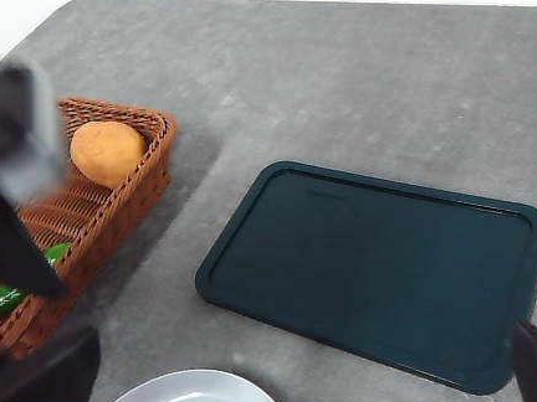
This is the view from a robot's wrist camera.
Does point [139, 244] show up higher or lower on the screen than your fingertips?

Higher

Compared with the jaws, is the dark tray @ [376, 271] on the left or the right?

Right

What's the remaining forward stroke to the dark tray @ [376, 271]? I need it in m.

0.303m

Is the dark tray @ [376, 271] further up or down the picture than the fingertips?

Up

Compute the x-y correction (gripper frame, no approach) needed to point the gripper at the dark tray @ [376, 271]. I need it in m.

Right: 0.058m and down: 0.142m

